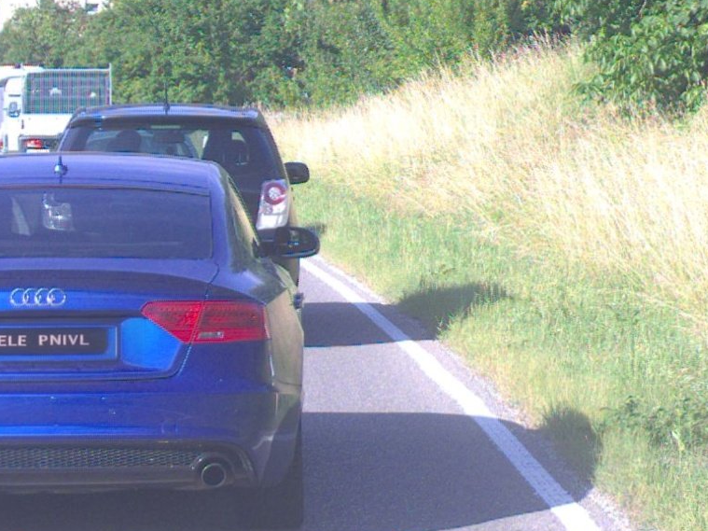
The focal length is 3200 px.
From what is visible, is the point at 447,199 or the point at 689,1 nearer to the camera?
the point at 447,199

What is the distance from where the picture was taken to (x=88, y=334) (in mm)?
10826

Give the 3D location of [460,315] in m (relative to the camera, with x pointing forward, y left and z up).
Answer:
(23.45, -0.78, -0.37)

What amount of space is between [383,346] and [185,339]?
10472 millimetres

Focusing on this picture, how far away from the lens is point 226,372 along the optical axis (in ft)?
35.5

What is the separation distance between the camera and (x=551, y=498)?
12882 millimetres

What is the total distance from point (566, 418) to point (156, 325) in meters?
5.34

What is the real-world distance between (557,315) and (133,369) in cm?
1073

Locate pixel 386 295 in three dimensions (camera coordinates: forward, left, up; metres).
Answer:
(27.28, -0.28, -0.25)

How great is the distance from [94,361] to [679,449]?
3974mm

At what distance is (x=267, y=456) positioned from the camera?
10.8 metres

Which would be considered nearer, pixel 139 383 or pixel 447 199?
pixel 139 383

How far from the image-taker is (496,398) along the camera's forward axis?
1753 cm

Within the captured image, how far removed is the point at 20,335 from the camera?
10834mm

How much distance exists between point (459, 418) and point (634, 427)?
2.13 metres

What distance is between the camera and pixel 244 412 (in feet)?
35.3

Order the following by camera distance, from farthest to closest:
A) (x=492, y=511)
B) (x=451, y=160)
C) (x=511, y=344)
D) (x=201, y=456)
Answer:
(x=451, y=160)
(x=511, y=344)
(x=492, y=511)
(x=201, y=456)

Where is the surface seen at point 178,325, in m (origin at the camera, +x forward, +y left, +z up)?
(10.79, 0.59, -0.20)

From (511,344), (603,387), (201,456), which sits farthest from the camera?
(511,344)

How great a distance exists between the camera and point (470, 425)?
1612 centimetres

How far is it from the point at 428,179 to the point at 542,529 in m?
29.3

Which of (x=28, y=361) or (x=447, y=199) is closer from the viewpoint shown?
(x=28, y=361)

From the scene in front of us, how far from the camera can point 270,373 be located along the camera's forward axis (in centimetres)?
1087
